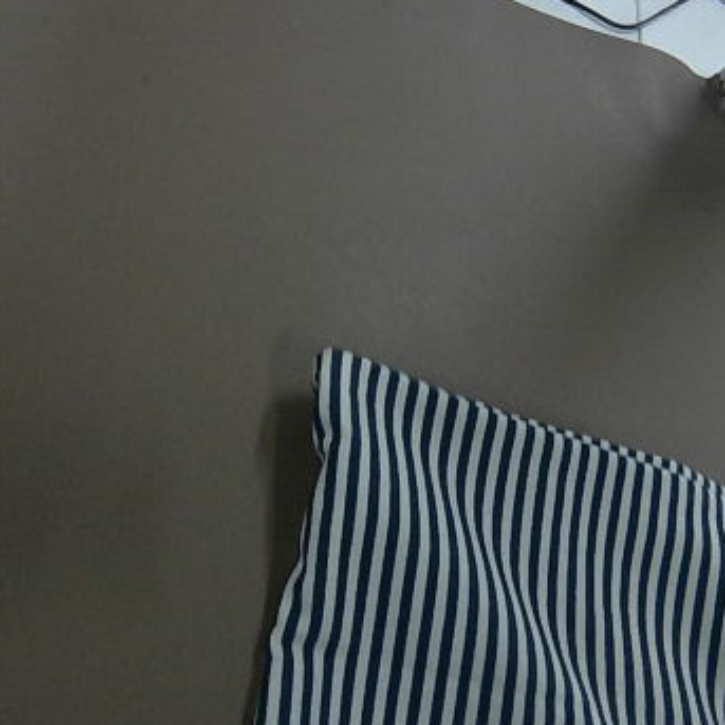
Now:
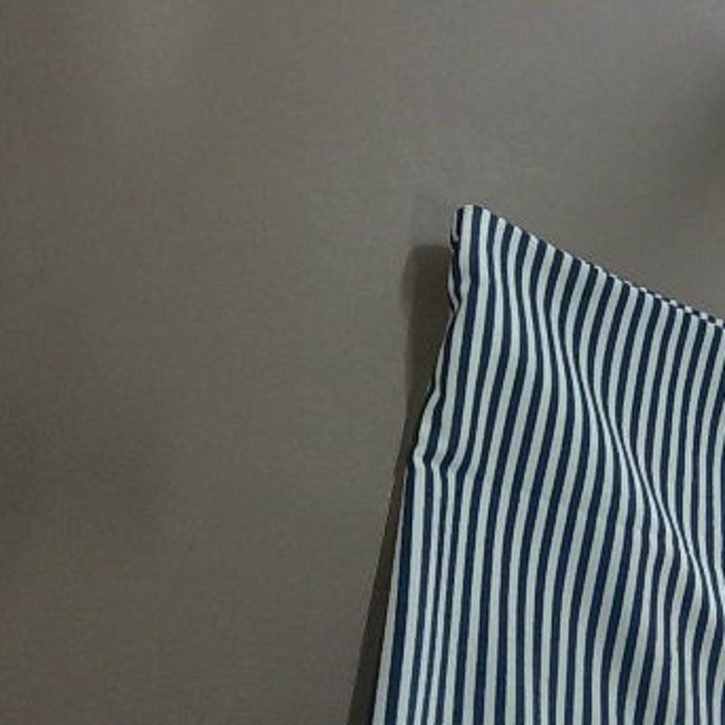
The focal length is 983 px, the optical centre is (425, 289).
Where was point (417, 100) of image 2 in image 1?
[276, 234]
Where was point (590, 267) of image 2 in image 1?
[470, 404]
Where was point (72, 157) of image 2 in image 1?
out of view
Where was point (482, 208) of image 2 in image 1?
[344, 349]
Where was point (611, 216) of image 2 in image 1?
[505, 336]
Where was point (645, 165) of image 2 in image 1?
[543, 275]
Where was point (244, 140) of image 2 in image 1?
[70, 304]
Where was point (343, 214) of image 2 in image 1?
[187, 373]
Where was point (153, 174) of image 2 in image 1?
out of view
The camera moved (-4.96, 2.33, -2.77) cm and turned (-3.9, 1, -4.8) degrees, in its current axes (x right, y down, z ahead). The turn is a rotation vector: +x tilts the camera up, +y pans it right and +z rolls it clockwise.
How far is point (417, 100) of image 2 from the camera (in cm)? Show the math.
In image 1: (276, 234)
Lens distortion: small
Corrected for the turn = (276, 234) rotated by (3.9, -1, 4.8) degrees = (265, 153)
Shift in x = 265 - 417 = -152 px
Pixels from centre = 265 - 425 = -160 px
Depth = (focal length * move right - pixels from centre * move ahead) / shift = (983 * (-4.96) - (-160) * (-2.77)) / (-152) = (-4875.68 - 443.2) / (-152) = -5318.88 / (-152) = 35.0 cm
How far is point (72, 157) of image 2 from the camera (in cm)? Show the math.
In image 1: out of view, so can't triangulate
Estimated depth ~ 27.9 cm
